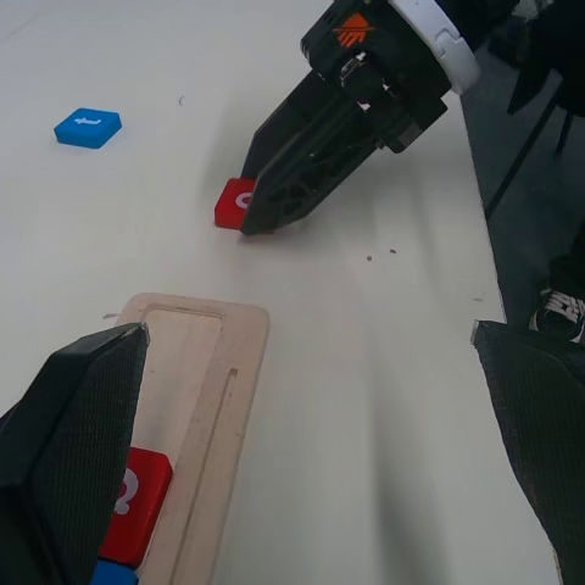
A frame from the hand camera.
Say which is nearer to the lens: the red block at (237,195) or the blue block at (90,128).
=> The red block.
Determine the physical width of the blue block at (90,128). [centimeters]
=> 3.5 cm.
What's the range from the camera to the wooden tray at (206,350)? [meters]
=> 0.182 m.
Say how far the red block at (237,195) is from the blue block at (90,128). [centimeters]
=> 11.9 cm.
